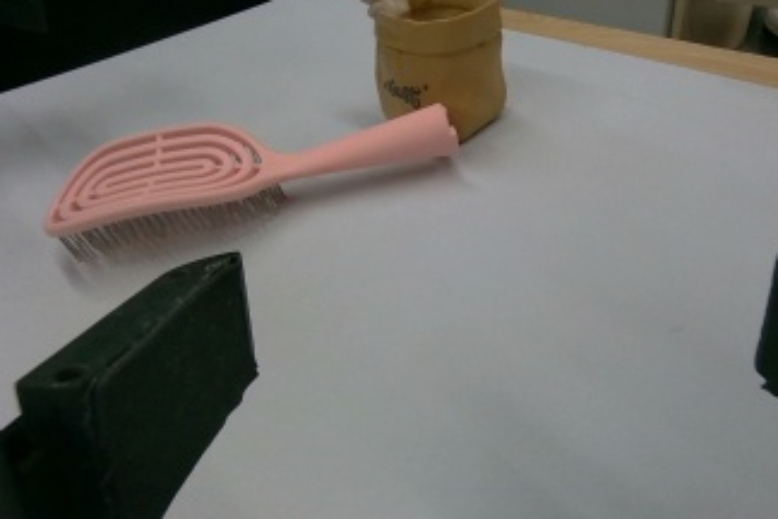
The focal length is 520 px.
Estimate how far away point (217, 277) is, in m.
0.080
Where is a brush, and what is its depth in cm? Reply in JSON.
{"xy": [181, 181], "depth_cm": 26.8}
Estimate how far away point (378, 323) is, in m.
0.222
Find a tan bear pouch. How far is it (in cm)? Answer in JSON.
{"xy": [440, 44], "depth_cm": 28.6}
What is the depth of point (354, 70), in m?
0.437
